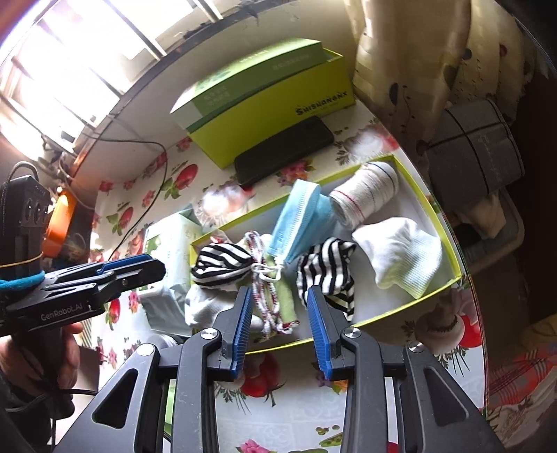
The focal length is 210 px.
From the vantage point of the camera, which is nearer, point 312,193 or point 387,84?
point 312,193

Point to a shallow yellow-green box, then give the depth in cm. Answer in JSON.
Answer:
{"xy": [437, 223], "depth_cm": 16.2}

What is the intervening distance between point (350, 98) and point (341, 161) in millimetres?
140

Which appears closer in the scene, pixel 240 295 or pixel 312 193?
pixel 240 295

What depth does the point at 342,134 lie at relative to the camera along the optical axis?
11.36 inches

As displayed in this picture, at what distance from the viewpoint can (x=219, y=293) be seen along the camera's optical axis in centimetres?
20.2

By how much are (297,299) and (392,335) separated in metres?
0.105

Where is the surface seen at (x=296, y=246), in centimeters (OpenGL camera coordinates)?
(1.8, -1.0, -20.6)

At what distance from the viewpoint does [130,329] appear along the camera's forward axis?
0.326 metres

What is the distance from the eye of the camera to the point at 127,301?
356 mm

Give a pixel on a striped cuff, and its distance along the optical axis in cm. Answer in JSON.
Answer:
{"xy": [219, 265], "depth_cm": 20.7}

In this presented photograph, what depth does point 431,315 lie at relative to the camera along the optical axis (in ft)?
0.524

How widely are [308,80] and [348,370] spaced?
1.120 ft

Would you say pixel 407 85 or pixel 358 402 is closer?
pixel 358 402

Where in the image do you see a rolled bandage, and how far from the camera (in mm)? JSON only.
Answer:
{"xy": [366, 195], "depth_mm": 188}

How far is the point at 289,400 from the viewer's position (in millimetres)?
182

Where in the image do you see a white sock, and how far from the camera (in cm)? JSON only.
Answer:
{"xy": [400, 254], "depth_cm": 15.9}

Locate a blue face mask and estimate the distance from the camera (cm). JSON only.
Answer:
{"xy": [299, 216], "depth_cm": 20.5}

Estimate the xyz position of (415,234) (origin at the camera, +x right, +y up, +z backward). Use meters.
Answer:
(0.126, 0.002, -0.167)

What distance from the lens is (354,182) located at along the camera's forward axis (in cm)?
19.5

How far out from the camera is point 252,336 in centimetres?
19.0

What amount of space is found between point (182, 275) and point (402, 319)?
25.5 centimetres
